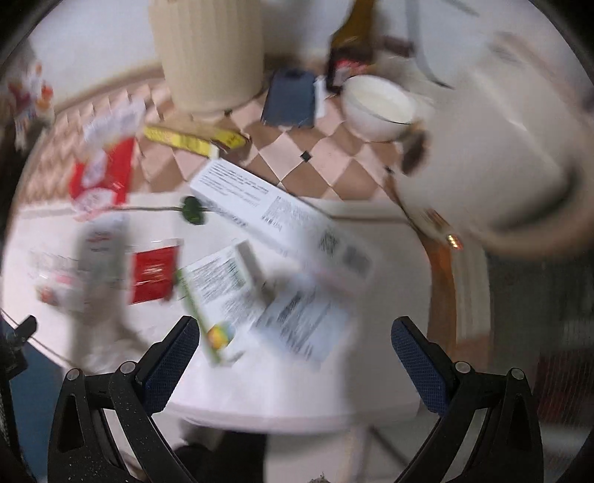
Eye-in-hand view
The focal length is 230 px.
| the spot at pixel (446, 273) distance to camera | 9 inches |
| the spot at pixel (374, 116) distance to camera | 9 inches |
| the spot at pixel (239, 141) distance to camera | 10 inches |
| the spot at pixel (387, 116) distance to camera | 10 inches |
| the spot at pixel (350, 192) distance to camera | 10 inches |
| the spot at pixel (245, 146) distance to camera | 10 inches |
